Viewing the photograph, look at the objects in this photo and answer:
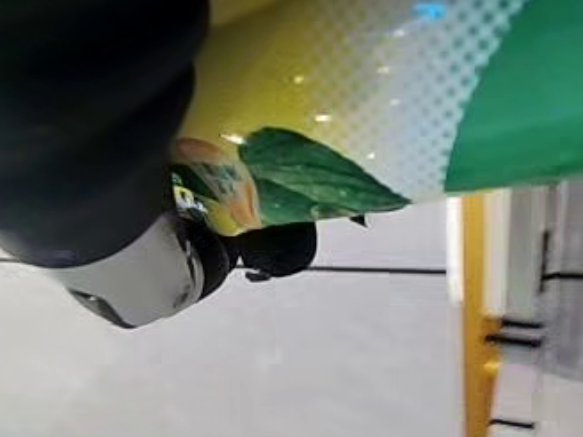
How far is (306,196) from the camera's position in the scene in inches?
4.18

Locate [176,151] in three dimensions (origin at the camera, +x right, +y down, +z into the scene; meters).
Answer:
(-0.021, -0.012, 0.102)

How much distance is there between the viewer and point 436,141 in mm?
104

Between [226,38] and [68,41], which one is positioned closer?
[68,41]

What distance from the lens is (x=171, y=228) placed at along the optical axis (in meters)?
0.106

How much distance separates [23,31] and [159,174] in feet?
0.109

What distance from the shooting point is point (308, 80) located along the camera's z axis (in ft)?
0.360

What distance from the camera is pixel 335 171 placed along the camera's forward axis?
0.115 metres

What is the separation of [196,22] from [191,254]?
0.173ft

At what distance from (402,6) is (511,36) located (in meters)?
0.019

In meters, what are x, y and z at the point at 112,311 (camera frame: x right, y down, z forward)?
(-0.038, 0.020, 0.120)

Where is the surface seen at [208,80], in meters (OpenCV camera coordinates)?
(-0.016, -0.027, 0.114)

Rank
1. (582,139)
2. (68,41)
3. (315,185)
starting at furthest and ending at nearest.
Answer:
1. (315,185)
2. (582,139)
3. (68,41)

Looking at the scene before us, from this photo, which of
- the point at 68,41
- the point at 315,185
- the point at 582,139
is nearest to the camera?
the point at 68,41

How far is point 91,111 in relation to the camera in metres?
0.072

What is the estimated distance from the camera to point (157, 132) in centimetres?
8.3

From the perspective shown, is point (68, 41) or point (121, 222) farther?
point (121, 222)

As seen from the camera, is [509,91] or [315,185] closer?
[509,91]

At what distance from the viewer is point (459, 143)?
10.1 centimetres

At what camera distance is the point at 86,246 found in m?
0.094

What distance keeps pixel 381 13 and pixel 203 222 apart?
54 mm

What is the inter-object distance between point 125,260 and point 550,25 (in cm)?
8.0
